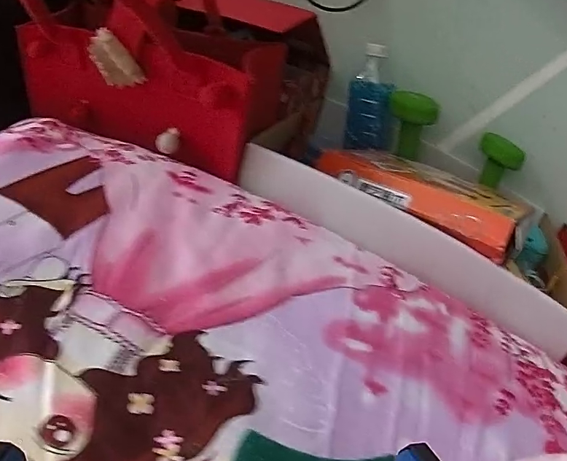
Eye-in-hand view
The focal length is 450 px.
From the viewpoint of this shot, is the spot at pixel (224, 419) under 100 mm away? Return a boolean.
False

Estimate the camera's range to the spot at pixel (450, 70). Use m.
0.627 m.

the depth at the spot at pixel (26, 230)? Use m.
0.281 m.

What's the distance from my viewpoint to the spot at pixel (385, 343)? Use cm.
31.5 cm.

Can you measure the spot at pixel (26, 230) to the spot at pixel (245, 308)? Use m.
0.166 m.

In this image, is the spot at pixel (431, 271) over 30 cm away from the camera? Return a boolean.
True

